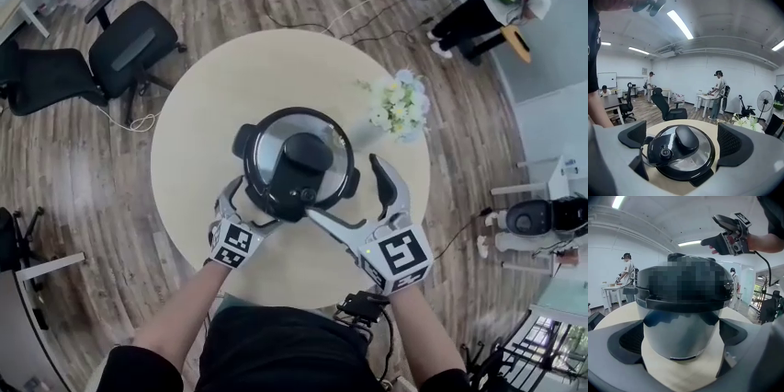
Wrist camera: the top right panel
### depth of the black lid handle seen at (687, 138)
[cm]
16.5cm

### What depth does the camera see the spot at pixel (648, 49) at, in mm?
2794mm

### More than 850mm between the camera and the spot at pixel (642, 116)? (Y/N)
Y

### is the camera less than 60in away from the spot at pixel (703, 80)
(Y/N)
N

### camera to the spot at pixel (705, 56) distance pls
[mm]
2556mm

